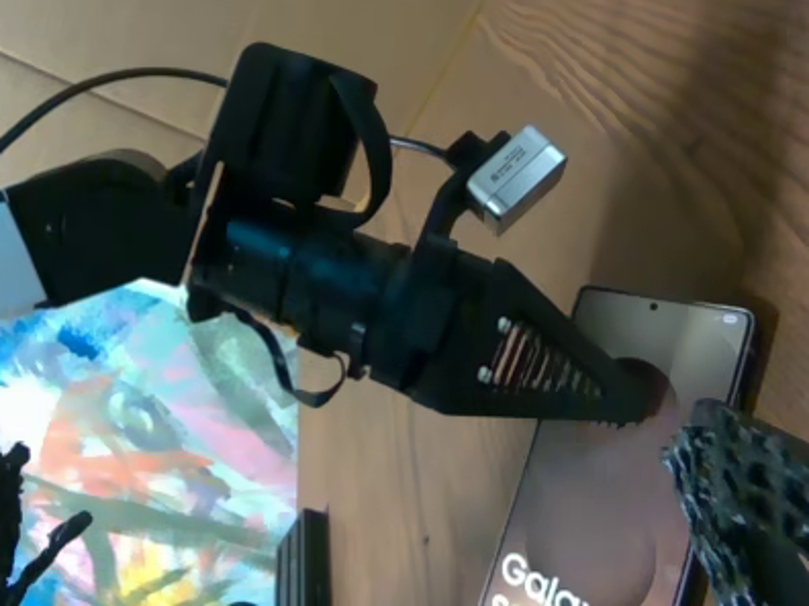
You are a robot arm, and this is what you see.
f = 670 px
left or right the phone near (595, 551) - Right
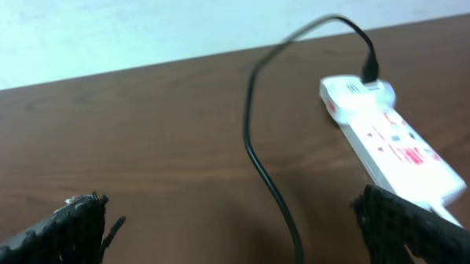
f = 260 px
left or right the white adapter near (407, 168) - Right
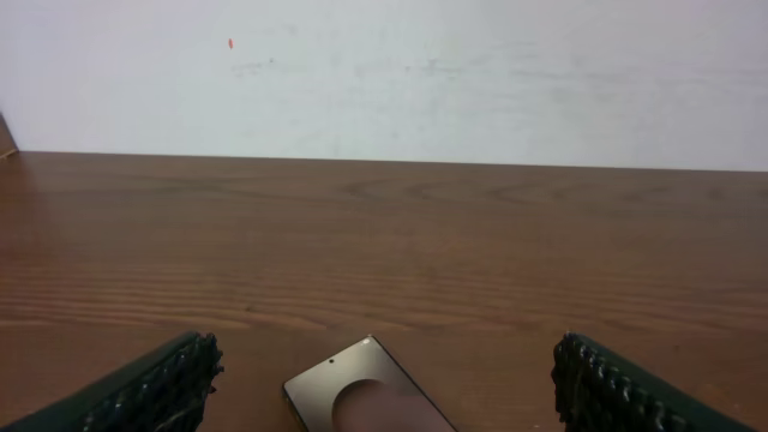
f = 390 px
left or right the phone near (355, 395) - Left
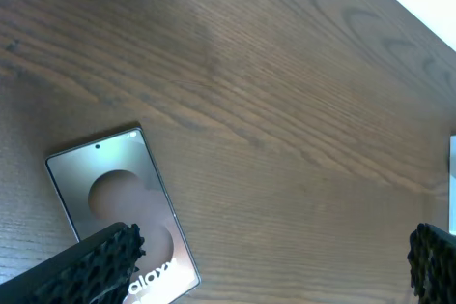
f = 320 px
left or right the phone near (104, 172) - Left
